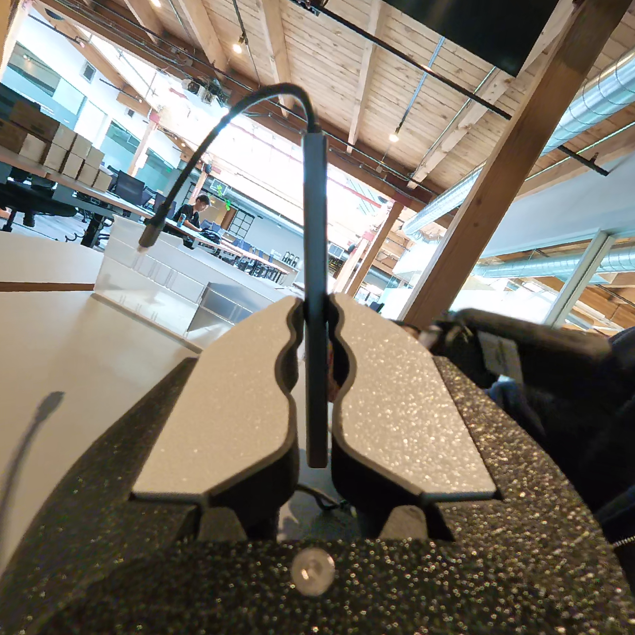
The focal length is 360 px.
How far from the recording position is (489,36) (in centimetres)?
191.2

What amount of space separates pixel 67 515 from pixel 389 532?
5.3 cm

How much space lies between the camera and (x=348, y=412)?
7.7cm

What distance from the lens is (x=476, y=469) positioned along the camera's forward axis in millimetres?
65

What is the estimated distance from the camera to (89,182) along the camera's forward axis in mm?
2581

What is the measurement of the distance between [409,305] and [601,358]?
1717 mm

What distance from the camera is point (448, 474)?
0.07 metres

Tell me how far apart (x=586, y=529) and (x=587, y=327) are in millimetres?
5514

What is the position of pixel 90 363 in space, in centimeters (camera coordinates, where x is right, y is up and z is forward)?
(-18.8, -4.0, 29.4)

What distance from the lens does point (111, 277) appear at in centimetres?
46.0

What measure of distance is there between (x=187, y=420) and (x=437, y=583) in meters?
0.05

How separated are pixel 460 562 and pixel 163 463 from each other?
5.3 cm

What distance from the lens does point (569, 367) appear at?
213 millimetres

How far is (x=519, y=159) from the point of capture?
1.77 meters

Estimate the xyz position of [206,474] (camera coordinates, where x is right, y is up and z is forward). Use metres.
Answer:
(-0.020, -0.029, 0.065)

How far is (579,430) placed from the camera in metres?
0.35

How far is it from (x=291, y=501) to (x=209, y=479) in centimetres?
22.0

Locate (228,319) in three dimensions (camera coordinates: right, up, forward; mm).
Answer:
(-115, -6, 459)
